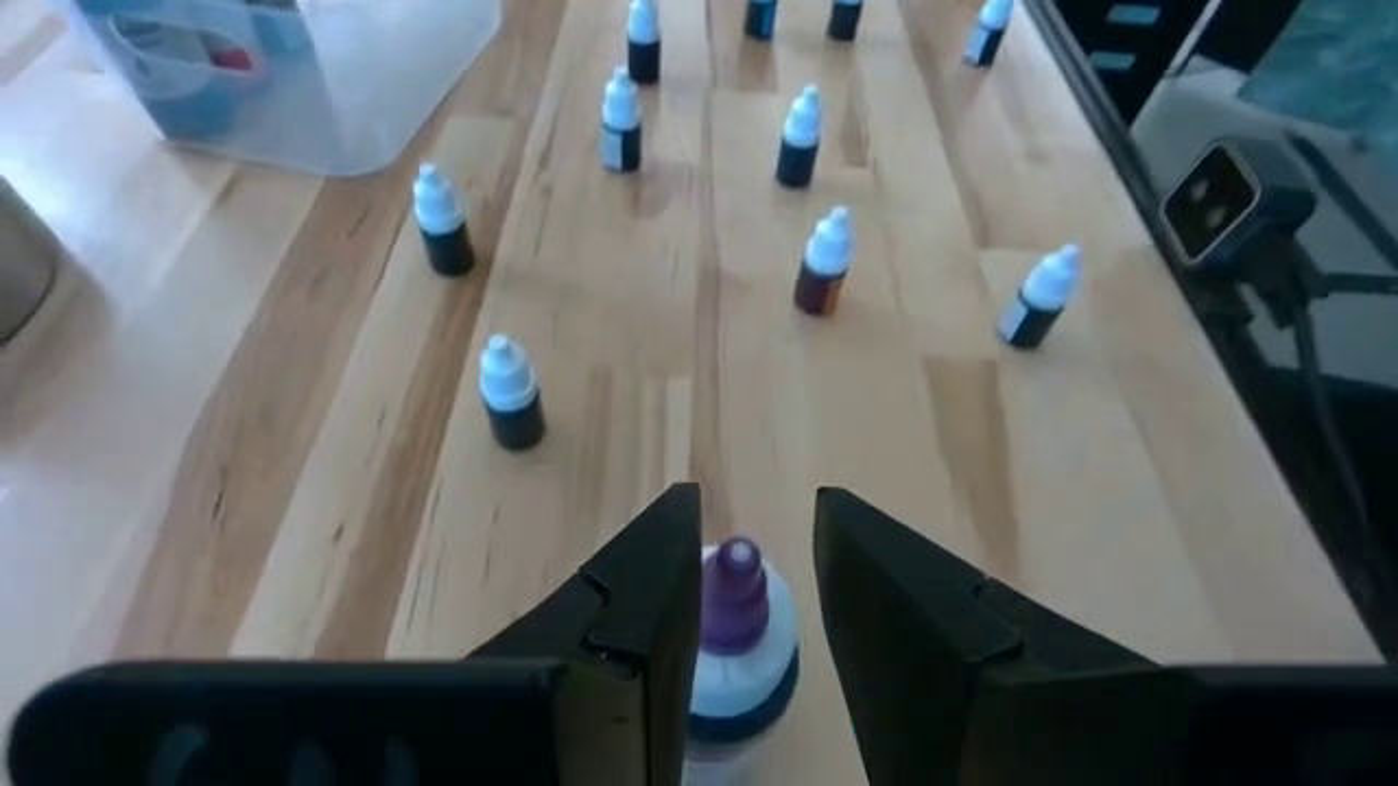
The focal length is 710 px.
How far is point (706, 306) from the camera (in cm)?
30.8
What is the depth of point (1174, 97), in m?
2.275
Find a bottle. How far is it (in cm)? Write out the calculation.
Pixel: (1045, 291)
Opposite edges: (1010, 344), (1076, 246)
Size in pixels = sqrt((1076 - 1010)**2 + (344 - 246)**2) = 118 px
Physical size ~ 4.9 cm
Distance = focal length * physical size / size in pixels = 710 * 4.9 / 118 = 29.5 cm
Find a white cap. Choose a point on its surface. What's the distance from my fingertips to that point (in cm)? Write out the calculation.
Where the fingertips would meet: pixel (770, 523), depth ~ 11.0 cm
White cap: pixel (507, 372), depth ~ 23.1 cm
Forward = object depth - fingertip depth = 23.1 - 11.0 = 12.1 cm
Right of the fingertips ~ -7.4 cm
Down from the fingertips ~ -2.8 cm
Total distance = sqrt(forward**2 + right**2 + down**2) = sqrt(12.1**2 + (-7.4)**2 + (-2.8)**2) = 14.5 cm
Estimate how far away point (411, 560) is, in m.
0.230
